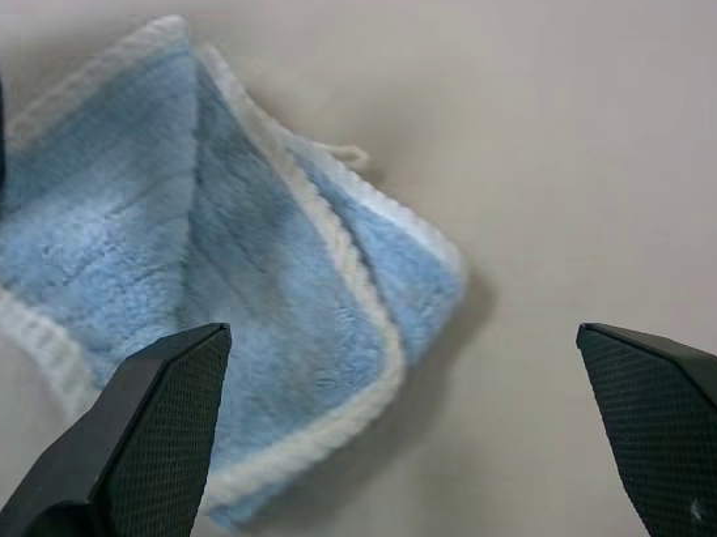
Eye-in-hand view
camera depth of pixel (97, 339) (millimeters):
144
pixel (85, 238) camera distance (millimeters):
152
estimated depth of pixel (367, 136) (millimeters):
214
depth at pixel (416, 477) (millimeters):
147
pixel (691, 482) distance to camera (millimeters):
68
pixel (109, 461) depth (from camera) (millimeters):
56
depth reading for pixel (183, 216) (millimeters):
163
